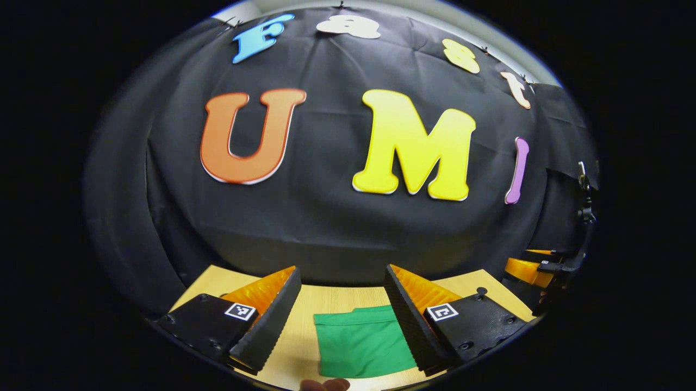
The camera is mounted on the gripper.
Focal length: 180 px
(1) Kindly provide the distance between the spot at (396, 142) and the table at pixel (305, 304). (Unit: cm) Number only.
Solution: 51.2
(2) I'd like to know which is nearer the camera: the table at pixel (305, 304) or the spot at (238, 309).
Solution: spot at (238, 309)
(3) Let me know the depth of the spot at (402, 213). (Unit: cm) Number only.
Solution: 40.9
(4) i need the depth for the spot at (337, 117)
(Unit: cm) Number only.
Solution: 34.9
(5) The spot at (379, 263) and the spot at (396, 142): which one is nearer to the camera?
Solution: spot at (396, 142)
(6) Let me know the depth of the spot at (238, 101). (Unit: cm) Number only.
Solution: 31.1
